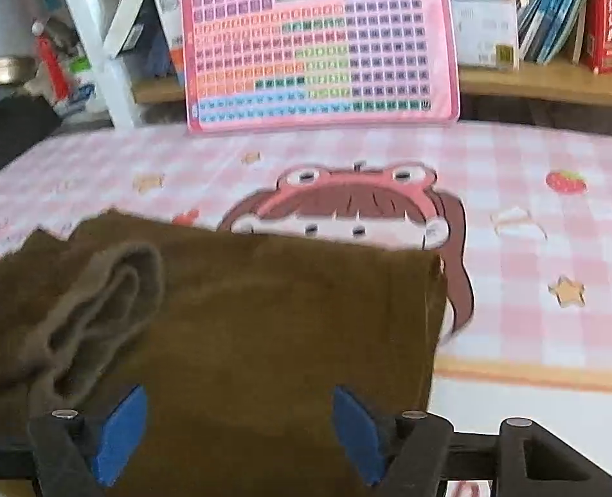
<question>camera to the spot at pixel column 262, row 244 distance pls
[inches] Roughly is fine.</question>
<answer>12 inches.</answer>
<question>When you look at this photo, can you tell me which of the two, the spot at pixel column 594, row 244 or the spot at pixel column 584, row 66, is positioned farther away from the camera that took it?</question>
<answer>The spot at pixel column 584, row 66.</answer>
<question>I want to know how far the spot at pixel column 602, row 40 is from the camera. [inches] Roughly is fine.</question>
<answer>17 inches.</answer>
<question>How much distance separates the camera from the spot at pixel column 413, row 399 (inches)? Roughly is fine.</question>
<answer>8 inches.</answer>
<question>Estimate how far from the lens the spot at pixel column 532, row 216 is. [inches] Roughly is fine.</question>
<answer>13 inches.</answer>
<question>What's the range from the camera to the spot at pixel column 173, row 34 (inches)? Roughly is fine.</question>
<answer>22 inches.</answer>
